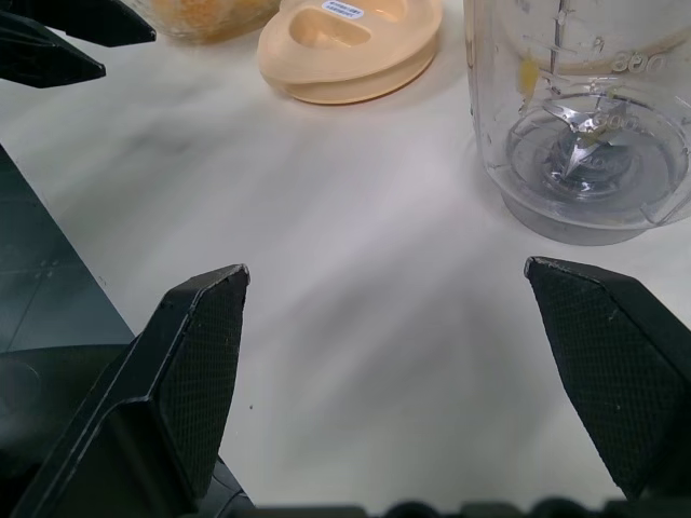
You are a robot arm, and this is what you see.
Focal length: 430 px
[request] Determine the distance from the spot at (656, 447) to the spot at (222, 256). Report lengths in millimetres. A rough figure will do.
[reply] 191 mm
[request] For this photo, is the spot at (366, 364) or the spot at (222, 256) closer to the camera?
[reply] the spot at (366, 364)
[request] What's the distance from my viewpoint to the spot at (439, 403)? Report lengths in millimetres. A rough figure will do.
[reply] 154 mm
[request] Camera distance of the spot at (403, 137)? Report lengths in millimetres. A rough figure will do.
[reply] 244 mm
